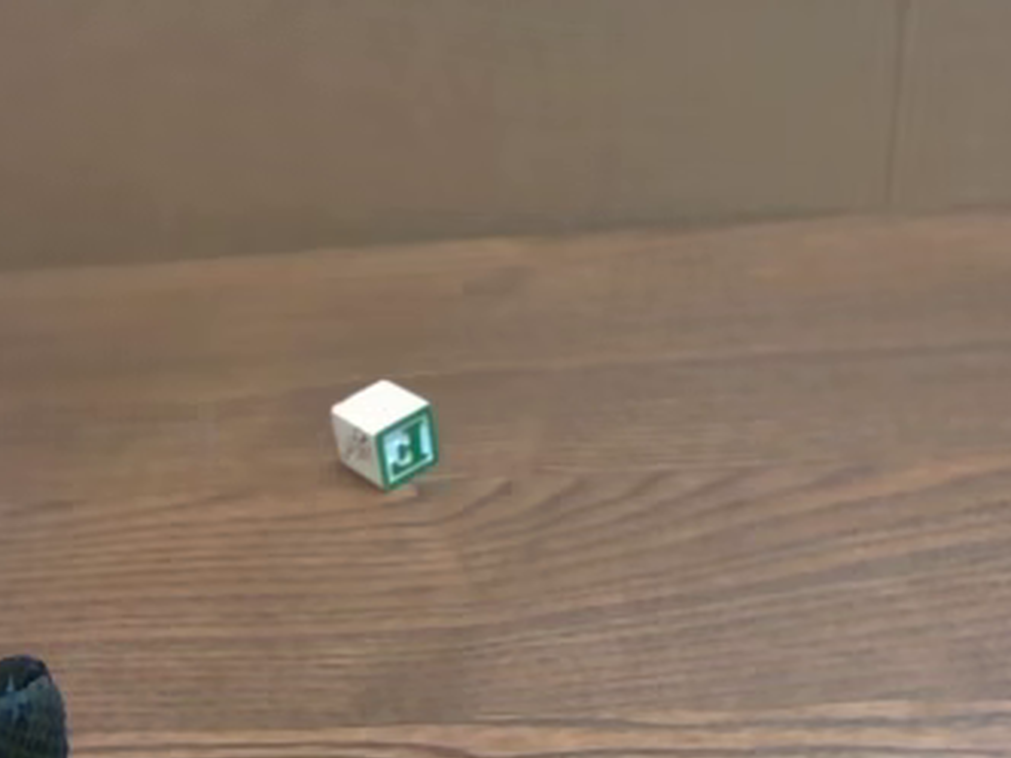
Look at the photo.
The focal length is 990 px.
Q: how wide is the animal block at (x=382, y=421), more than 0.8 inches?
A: Yes.
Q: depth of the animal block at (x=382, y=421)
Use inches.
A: 15.4
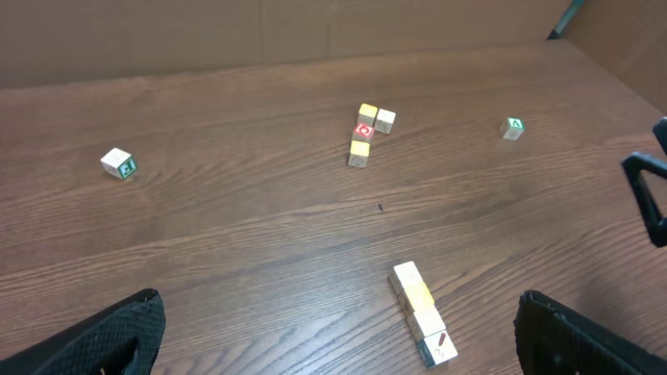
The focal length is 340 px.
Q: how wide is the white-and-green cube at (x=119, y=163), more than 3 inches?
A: No.
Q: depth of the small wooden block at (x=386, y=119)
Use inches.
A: 24.2
